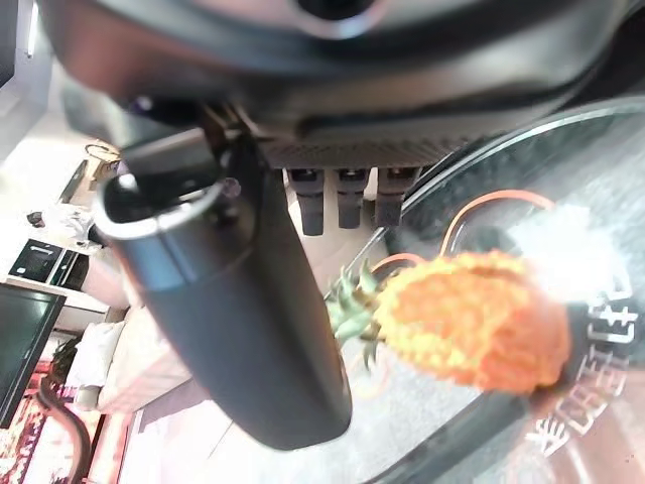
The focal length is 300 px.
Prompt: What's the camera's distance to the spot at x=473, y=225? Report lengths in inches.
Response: 11.8 in

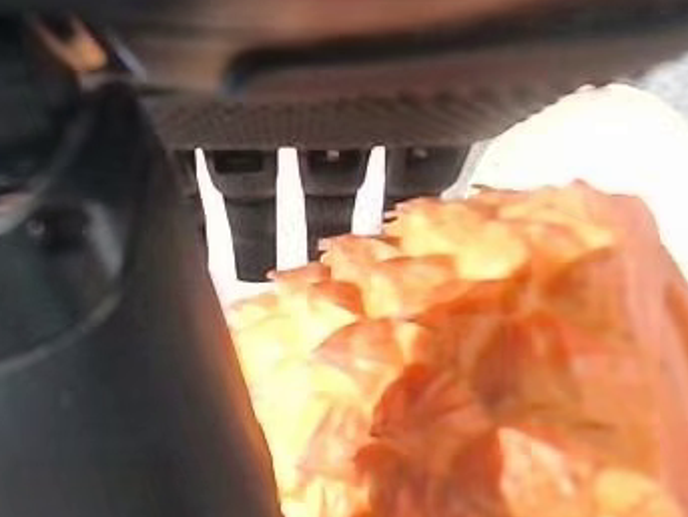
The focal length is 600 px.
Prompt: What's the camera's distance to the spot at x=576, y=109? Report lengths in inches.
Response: 16.1 in

